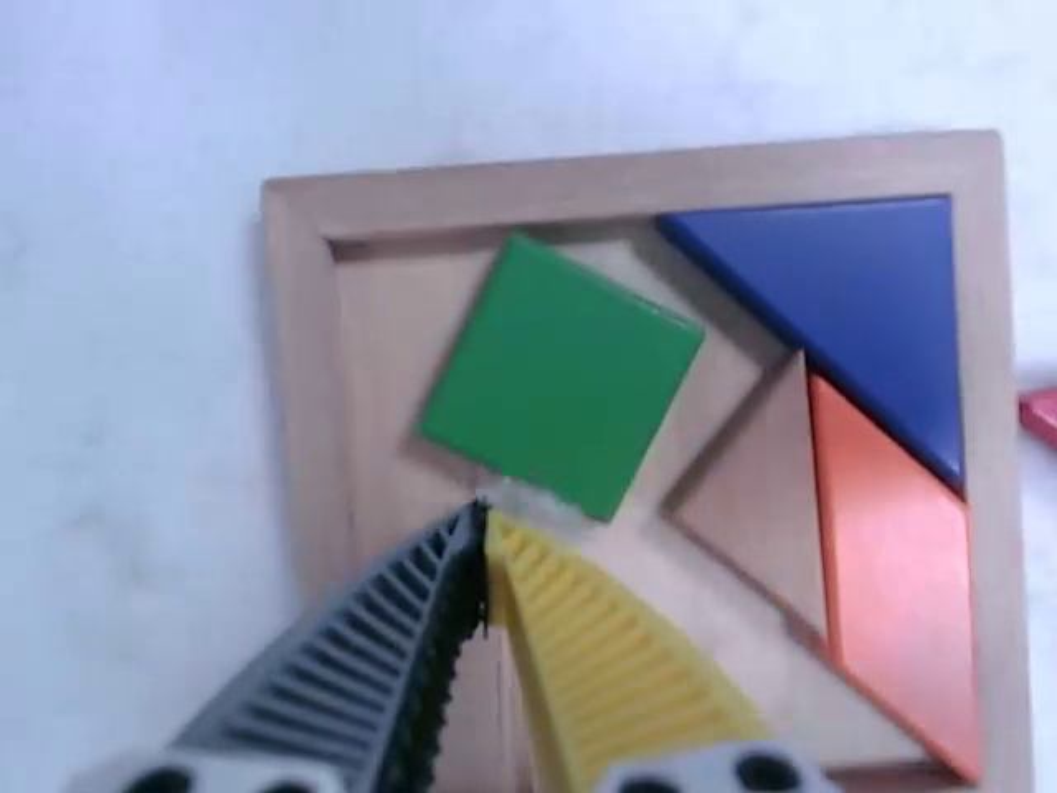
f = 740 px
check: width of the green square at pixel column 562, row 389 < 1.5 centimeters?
no
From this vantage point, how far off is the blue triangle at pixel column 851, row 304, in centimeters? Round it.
around 12 centimeters
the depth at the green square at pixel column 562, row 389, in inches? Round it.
around 5 inches
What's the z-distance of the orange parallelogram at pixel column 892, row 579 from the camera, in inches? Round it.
around 5 inches
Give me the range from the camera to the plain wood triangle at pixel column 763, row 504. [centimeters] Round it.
around 13 centimeters
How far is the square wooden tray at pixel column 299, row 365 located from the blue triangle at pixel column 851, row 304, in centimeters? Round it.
around 9 centimeters
